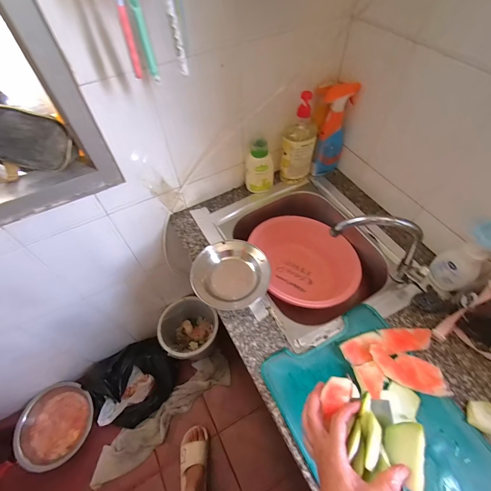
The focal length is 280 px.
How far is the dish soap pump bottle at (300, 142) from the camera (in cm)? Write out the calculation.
Opposite edges: (307, 90), (291, 183)
True size: about 26.0 cm
Size in the image = sqrt((307 - 291)^2 + (183 - 90)^2) = 94 px
Distance = focal length * true size / size in the image = 280 * 26.0 / 94 = 77.4 cm
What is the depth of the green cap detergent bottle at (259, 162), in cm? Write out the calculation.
Opposite edges: (260, 137), (260, 193)
True size: about 15.7 cm
Size in the image = 193 - 137 = 56 px
Distance = focal length * true size / size in the image = 280 * 15.7 / 56 = 78.5 cm
